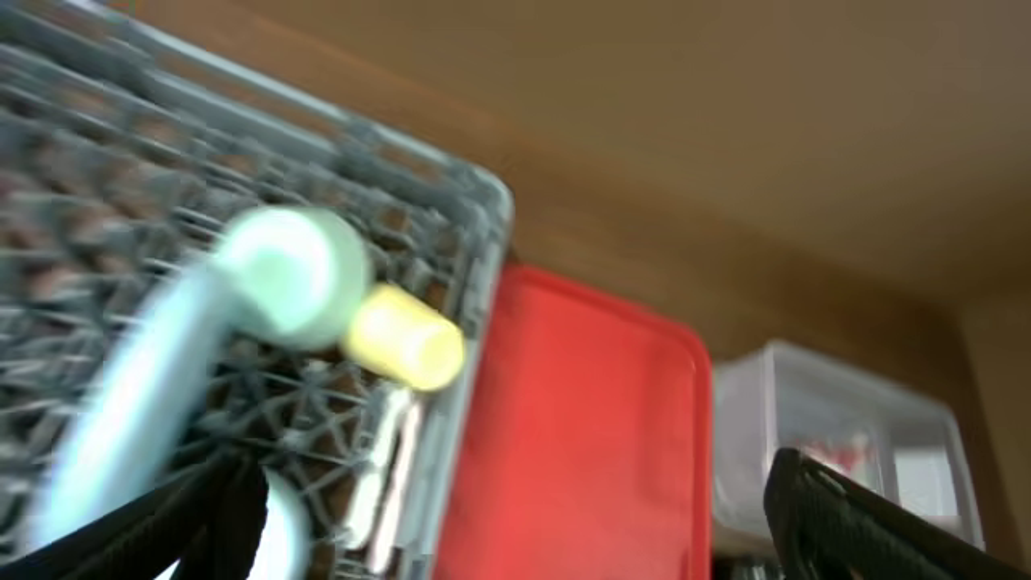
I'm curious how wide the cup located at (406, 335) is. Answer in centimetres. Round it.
6 cm or so.
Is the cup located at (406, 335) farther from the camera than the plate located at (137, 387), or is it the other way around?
The cup sits farther back.
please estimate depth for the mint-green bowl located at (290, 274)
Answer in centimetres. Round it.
The mint-green bowl located at (290, 274) sits about 38 cm away.
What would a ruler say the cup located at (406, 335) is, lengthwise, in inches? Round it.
Looks like 4 in.
